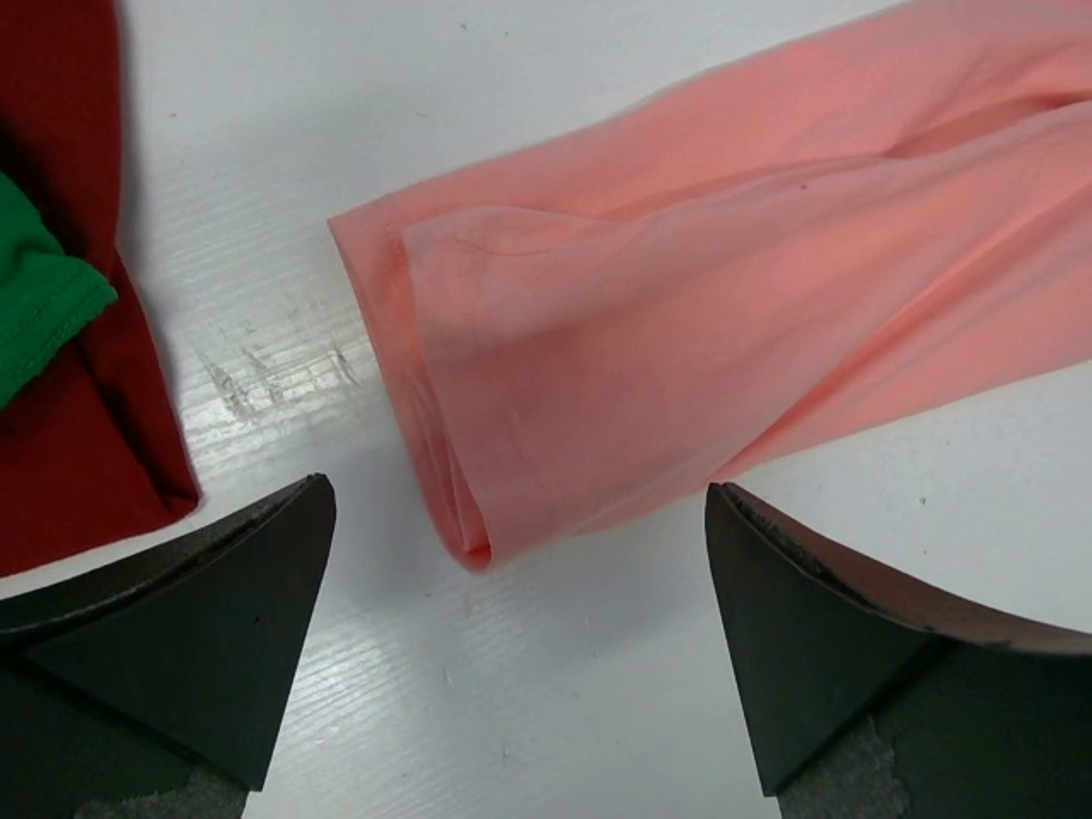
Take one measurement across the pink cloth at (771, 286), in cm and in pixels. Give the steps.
Physical size ≈ 14.8 cm
Edge pixels: (699, 79), (825, 441)
Size in pixels = sqrt((825 - 699)^2 + (441 - 79)^2) = 383 px
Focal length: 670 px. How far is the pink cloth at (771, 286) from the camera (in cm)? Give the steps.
Distance = focal length * physical size / size in pixels = 670 * 14.8 / 383 = 25.9 cm
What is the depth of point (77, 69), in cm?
20.1
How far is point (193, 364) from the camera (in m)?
0.224
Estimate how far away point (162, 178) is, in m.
0.220
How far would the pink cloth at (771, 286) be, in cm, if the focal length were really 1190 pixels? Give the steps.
Distance = focal length * physical size / size in pixels = 1190 * 14.8 / 383 = 46.0 cm
